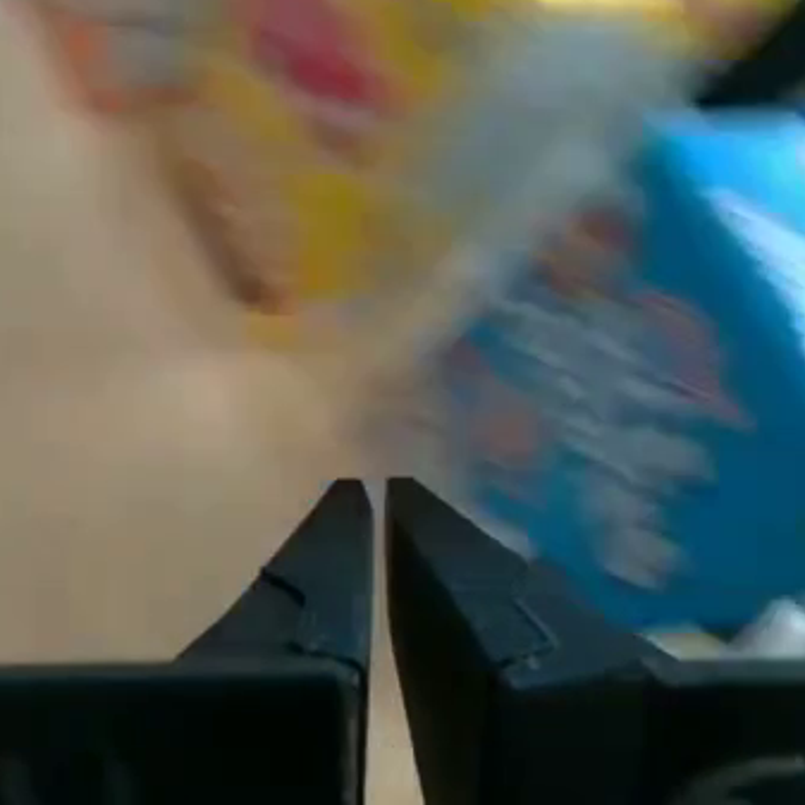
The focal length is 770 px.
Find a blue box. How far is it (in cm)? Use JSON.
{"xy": [736, 423], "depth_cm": 10.9}
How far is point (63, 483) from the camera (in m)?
0.177
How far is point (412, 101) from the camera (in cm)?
13.4
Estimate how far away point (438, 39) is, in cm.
12.5
